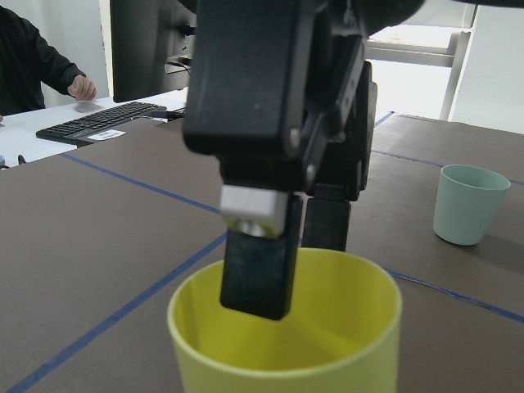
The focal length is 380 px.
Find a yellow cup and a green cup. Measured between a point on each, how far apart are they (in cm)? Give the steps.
Yellow cup: pixel (336, 343), depth: about 15.0 cm
Green cup: pixel (472, 192), depth: about 43.1 cm
Gap in the image plane: about 21.9 cm
Depth gap = 43.1 - 15.0 = 28.1 cm
Straight-line distance = sqrt(gap in the image plane^2 + depth gap^2) = sqrt(21.9^2 + 28.1^2) = 35.6 cm
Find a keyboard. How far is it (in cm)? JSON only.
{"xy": [64, 133], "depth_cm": 100.2}
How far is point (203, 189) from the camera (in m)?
0.577
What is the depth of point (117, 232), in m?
0.458
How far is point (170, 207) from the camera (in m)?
0.519
